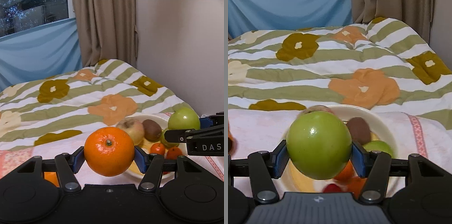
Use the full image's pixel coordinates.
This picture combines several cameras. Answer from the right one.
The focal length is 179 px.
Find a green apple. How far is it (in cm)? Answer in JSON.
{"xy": [319, 144], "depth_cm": 10.9}
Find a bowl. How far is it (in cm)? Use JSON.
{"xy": [363, 113], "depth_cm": 31.2}
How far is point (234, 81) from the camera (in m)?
0.84
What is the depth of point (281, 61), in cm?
90.3
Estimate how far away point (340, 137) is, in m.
0.11
